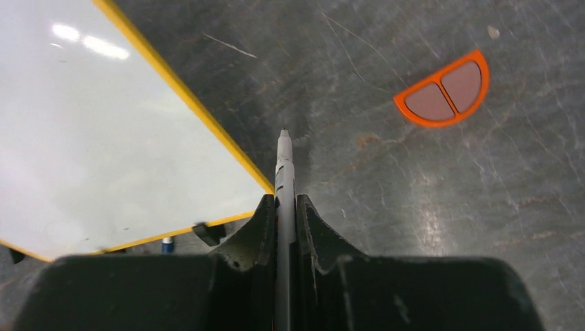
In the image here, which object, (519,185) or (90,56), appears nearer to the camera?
(90,56)

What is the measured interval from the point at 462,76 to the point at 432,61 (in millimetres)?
41

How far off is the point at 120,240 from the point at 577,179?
415 mm

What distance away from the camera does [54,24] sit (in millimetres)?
154

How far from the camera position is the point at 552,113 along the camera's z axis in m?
0.21

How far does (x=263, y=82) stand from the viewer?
0.29 metres

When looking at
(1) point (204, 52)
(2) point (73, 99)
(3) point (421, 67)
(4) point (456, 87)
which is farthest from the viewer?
(1) point (204, 52)

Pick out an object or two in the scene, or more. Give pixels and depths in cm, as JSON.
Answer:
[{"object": "marker", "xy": [284, 162], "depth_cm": 14.8}]

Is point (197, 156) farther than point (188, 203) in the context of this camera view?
No

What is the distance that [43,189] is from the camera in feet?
0.86

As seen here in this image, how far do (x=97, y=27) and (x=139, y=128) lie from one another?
66 mm

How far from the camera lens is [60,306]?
0.03 metres

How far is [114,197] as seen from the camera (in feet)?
0.87

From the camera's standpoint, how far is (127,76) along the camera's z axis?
0.17 m

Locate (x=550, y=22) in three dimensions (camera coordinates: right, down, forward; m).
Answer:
(0.186, -0.103, 0.212)

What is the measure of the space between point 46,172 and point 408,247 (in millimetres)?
309

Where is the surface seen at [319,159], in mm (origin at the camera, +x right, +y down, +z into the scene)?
(26, -7, 277)

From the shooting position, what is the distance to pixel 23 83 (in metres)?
0.18
